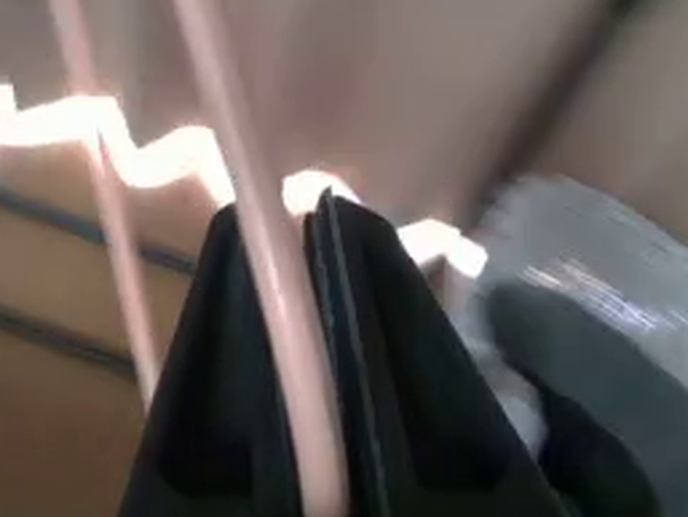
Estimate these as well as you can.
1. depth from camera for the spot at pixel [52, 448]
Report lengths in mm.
The spot at pixel [52, 448] sits about 1013 mm away.
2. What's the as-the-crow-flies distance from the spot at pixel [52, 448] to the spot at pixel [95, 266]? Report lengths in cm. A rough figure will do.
About 24 cm.
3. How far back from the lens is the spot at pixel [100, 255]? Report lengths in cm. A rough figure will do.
Roughly 112 cm from the viewpoint.
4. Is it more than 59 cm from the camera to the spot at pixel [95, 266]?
Yep
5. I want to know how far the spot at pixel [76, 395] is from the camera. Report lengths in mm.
The depth is 1042 mm.
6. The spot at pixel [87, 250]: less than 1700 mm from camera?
Yep
